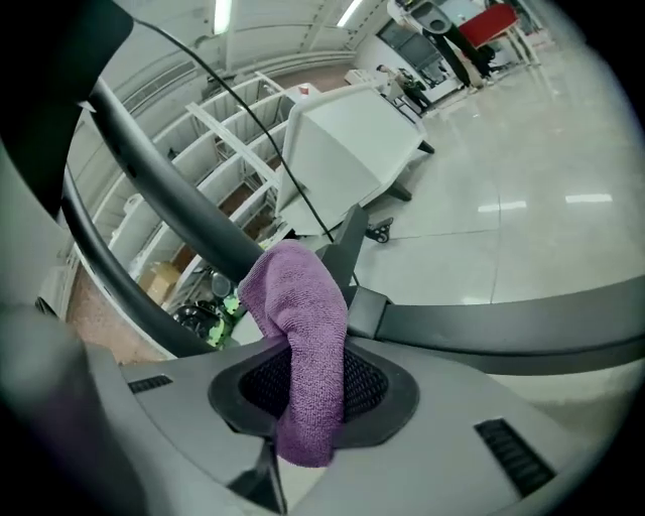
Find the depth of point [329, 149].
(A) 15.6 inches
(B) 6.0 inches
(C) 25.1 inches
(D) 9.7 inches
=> A
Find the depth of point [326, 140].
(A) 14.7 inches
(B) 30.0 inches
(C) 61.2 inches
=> A
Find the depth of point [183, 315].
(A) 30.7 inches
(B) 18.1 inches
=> A
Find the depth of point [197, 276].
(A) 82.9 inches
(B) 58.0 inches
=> B
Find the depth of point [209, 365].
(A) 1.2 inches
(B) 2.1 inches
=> B
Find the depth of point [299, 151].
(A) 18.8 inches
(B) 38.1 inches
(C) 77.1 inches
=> A
